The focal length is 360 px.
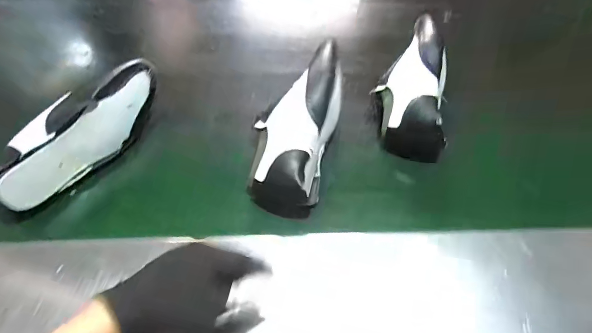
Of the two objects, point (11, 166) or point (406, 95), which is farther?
point (406, 95)

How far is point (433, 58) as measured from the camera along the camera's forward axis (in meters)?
0.583

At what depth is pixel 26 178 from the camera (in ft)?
1.519

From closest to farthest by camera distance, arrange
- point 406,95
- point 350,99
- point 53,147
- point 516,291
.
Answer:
1. point 516,291
2. point 53,147
3. point 406,95
4. point 350,99

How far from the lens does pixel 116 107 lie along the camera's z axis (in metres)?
0.530

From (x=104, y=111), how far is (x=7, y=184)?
0.491ft

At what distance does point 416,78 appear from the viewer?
568mm

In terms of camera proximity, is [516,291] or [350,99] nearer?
[516,291]

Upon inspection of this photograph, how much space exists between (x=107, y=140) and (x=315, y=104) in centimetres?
31.1

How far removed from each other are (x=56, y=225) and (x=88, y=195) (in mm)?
56

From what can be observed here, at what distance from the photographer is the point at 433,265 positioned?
45.5cm

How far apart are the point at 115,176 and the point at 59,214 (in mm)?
88

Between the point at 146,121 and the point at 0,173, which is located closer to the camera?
the point at 0,173

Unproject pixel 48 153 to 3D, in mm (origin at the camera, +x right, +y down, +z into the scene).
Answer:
(-328, -18, 477)

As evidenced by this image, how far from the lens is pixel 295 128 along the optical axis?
1.659 ft

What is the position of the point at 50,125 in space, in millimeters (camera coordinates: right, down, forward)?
(-332, -55, 486)

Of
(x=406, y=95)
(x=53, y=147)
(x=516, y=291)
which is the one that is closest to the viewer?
(x=516, y=291)

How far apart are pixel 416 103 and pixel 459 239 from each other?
0.197 m

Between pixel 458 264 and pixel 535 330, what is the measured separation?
0.329ft

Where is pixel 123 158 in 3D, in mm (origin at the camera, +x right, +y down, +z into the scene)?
(-265, -12, 553)

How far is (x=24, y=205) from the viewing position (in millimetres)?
470

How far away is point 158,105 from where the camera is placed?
58.2 centimetres

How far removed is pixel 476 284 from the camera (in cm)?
43.7
